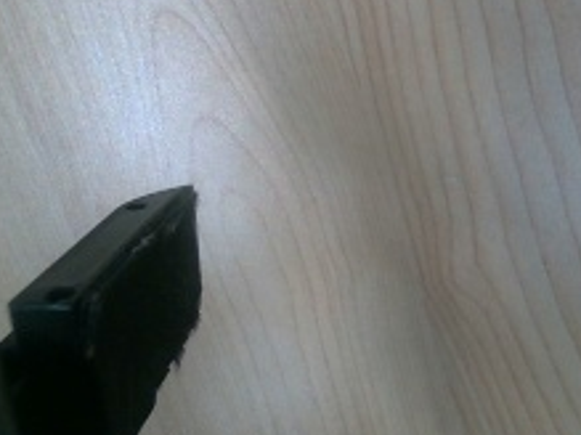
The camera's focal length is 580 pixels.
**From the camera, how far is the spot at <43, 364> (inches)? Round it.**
Around 3in

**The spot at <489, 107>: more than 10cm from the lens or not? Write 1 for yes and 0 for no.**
1

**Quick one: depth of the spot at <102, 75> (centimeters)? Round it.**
Around 16cm

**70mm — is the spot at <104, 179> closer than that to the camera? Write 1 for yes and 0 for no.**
0

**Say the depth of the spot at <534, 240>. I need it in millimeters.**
Around 165mm

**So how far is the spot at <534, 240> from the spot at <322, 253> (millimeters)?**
Around 63mm

